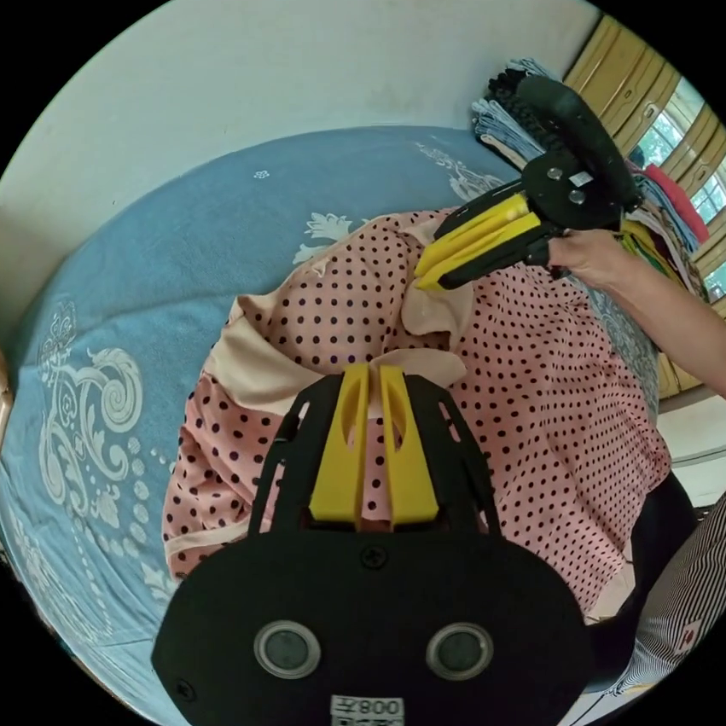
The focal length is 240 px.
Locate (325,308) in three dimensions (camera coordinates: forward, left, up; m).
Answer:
(0.197, 0.031, 0.046)

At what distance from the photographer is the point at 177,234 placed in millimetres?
206

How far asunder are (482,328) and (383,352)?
0.358ft

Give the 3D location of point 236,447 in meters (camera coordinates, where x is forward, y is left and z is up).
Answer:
(0.142, 0.085, -0.055)

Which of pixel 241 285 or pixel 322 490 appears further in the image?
pixel 241 285

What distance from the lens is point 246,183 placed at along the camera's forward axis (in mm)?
247

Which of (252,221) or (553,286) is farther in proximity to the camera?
(553,286)

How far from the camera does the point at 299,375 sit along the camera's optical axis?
0.564 feet

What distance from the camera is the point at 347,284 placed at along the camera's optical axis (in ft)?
0.682

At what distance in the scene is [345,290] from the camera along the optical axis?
206 millimetres

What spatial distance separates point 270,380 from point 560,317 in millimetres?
337

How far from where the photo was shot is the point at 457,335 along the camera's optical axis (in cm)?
20.7

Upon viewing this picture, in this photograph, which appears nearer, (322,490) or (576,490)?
(322,490)

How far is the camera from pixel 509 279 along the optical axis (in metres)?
0.253

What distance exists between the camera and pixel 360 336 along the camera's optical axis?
19.7cm

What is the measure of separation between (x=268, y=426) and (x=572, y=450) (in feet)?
1.011

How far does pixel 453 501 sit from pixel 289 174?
385mm

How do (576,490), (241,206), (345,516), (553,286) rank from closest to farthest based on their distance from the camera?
1. (345,516)
2. (576,490)
3. (241,206)
4. (553,286)

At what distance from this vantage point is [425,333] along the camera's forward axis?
203 mm

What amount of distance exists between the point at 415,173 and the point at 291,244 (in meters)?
0.264

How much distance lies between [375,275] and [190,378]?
187 millimetres

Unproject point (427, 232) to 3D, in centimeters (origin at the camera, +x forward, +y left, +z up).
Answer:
(24.1, -7.1, 14.7)

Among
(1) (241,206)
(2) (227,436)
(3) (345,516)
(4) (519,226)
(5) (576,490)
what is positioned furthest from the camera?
(1) (241,206)
